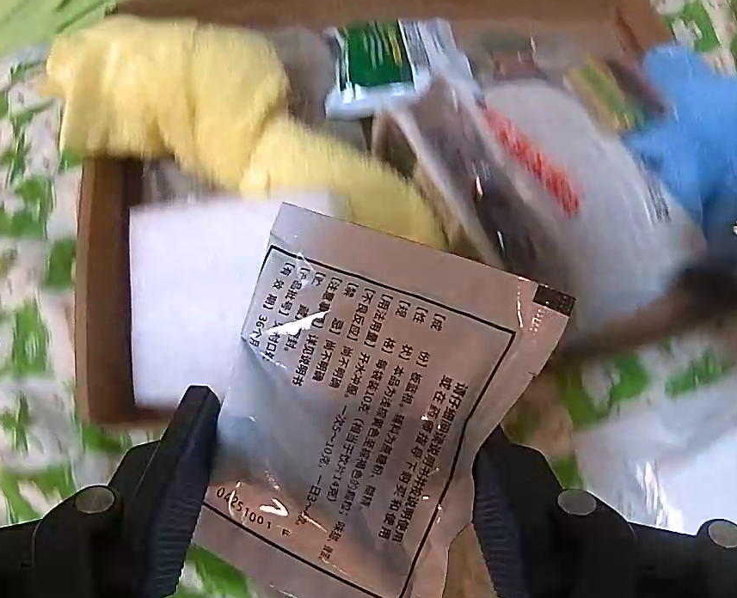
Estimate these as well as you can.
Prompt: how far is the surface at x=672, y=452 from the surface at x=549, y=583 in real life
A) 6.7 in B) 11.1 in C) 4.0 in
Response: A)

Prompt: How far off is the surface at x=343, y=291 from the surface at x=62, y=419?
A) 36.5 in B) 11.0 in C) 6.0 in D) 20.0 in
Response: C)

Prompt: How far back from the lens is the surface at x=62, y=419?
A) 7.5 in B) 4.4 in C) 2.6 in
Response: A)

